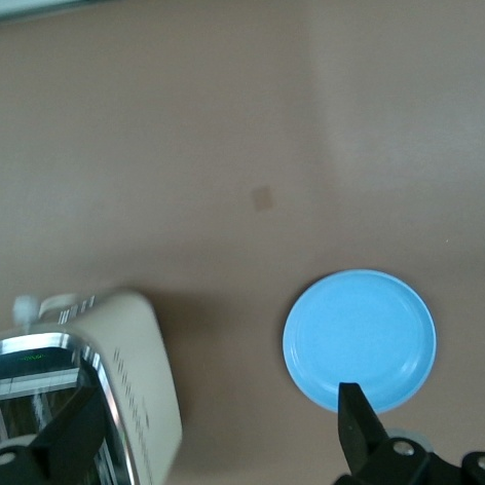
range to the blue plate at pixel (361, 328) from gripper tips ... 406 mm.
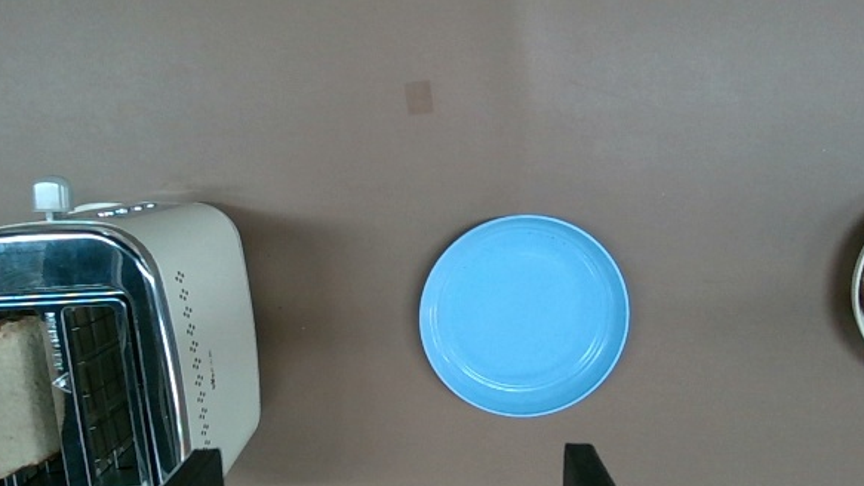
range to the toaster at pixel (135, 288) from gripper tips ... 285 mm.
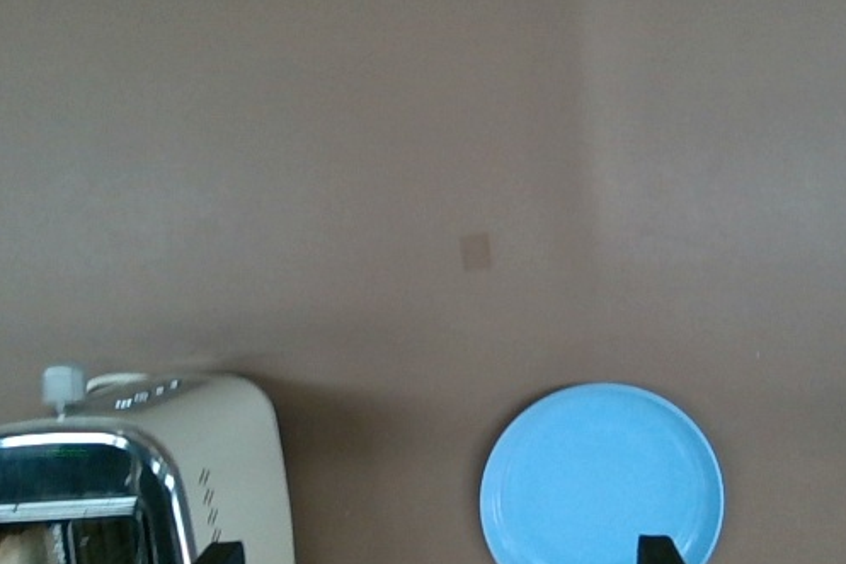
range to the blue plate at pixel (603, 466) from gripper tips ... 406 mm.
